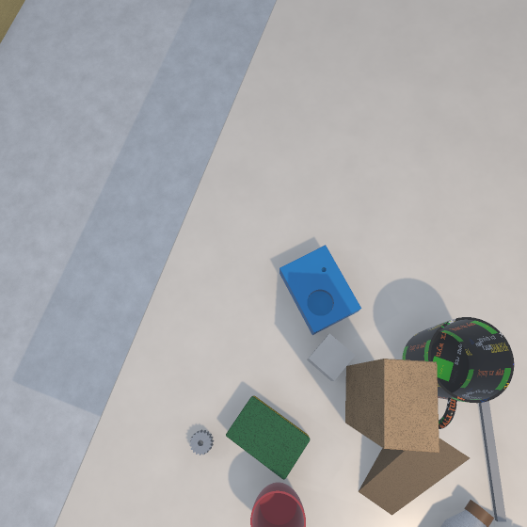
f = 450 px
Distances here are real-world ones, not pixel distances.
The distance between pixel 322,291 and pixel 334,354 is 8.8 centimetres.
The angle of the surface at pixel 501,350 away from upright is 0°.
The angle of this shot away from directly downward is 14°.
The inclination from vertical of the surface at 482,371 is 1°.
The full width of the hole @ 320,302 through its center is 3.6 centimetres.
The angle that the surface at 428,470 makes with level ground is 50°.
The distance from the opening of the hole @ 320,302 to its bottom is 1.1 centimetres.
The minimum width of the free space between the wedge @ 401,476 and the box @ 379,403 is 1.7 centimetres.
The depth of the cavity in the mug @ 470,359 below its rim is 11.2 centimetres.
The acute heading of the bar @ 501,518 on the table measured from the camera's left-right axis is 88°.
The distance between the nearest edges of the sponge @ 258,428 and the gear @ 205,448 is 2.2 centimetres.
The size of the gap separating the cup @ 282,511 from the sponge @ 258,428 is 0.6 centimetres.
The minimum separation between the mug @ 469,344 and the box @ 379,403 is 3.0 centimetres.
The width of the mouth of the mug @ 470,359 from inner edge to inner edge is 8.7 centimetres.
